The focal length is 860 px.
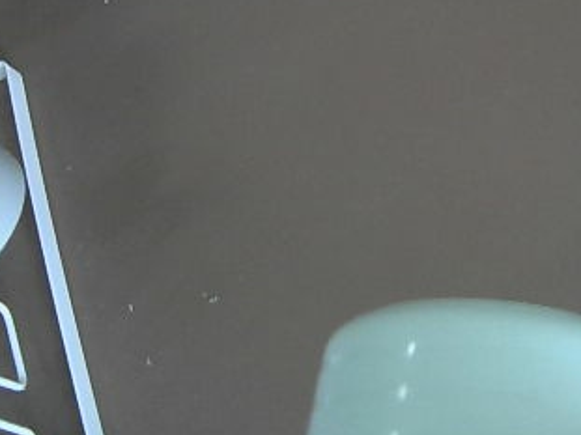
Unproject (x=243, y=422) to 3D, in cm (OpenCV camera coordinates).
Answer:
(-2.0, 9.3, 41.1)

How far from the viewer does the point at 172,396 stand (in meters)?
0.42

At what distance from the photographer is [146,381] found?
0.43 meters

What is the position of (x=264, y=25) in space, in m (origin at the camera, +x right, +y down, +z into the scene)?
(-0.015, -0.105, 0.467)

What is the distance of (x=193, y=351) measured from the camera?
1.406 feet

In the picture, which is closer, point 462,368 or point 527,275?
point 462,368

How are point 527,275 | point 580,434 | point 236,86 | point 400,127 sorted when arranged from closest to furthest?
point 580,434, point 527,275, point 400,127, point 236,86

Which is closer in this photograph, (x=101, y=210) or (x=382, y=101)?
(x=382, y=101)

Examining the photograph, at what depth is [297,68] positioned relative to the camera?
0.45 meters

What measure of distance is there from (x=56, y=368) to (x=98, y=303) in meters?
0.04

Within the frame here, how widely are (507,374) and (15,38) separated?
17.61 inches

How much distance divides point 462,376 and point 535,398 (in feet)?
0.04

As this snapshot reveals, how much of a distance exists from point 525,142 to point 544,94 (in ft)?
0.09

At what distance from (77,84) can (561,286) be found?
0.28 metres

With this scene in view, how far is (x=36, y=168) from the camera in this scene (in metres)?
0.48

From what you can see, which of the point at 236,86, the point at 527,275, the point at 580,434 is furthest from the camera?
the point at 236,86

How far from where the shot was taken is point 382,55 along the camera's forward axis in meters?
0.44

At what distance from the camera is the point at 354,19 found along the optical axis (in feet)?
1.48

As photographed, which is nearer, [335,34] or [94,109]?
[335,34]

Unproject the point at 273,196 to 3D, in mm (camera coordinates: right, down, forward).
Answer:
(-8, -10, 438)

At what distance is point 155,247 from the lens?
0.45m

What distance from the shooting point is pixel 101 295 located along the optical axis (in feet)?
1.48
